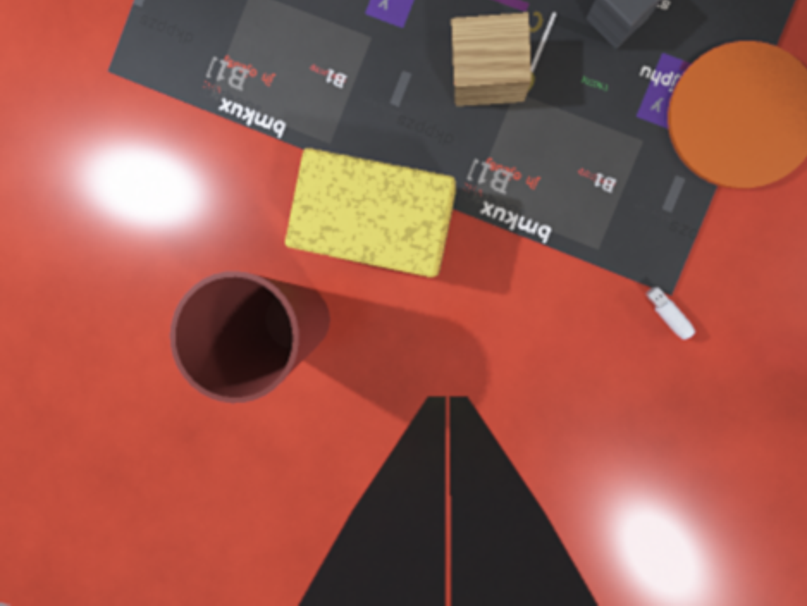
Q1. Do we move right or left to line up with the coaster at 744,114? Use a full sentence.
A1. Aligning the TCP with the coaster at 744,114 requires a shift to the right.

Q2. What's the forward offset of the plug at 670,314 from the fingertips along the tool axis? Use a full sentence.
A2. The gripper's remaining advance to be level with the plug at 670,314 is 16.3 centimetres.

Q3. Measured only along the gripper's pointing direction, how far away from the fingertips is the coaster at 744,114? Use a full sentence.
A3. The forward offset of the coaster at 744,114 from the gripper's fingertips along the approach axis is 22.4 centimetres.

